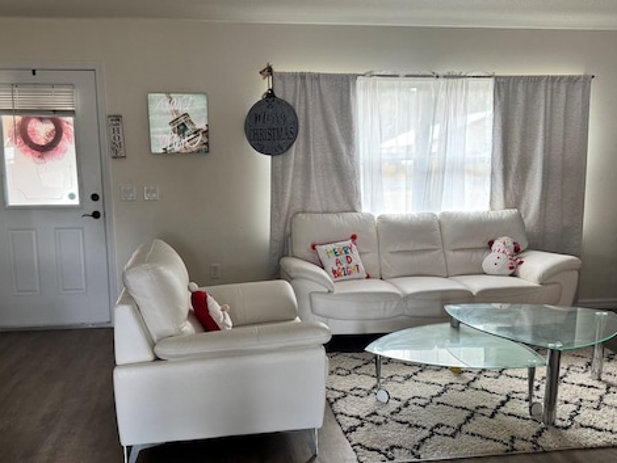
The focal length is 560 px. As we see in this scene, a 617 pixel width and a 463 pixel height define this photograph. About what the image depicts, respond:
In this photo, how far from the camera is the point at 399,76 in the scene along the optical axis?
15.3 feet

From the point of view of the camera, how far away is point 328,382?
3.30 meters

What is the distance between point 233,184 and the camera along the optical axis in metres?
4.59

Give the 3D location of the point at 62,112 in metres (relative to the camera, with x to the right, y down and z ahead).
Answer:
(-1.90, -0.92, 4.32)

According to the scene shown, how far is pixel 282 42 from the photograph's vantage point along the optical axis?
15.0ft

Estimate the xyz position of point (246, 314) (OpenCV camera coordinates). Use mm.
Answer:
(-362, 479, 3221)

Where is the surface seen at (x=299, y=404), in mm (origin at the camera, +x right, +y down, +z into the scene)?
(-38, 749, 2395)

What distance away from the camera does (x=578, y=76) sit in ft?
16.0

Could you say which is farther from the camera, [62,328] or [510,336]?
[62,328]

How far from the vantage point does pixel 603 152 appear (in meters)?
5.07

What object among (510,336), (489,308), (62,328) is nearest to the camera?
(510,336)

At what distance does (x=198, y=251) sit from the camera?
4.60 m

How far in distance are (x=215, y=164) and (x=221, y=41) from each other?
0.96 m

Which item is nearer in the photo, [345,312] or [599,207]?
[345,312]

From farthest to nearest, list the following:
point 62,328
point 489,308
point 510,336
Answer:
point 62,328 > point 489,308 > point 510,336

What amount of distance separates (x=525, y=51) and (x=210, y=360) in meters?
3.96

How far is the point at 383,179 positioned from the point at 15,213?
2971 millimetres

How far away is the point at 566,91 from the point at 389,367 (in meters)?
2.92

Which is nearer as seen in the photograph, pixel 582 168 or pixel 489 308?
pixel 489 308

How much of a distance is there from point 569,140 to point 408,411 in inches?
123

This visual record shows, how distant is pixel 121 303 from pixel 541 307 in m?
2.52

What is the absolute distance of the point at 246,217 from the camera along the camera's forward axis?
4637 mm

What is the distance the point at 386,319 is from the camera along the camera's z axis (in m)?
3.95
